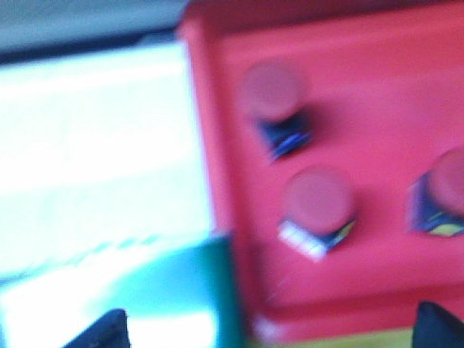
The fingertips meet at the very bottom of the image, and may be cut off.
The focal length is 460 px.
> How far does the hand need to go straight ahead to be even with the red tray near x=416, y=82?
Approx. 0.254 meters.
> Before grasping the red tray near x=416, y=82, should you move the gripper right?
Yes.
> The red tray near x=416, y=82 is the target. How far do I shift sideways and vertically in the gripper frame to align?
0.101 meters to the right and 0.042 meters up.
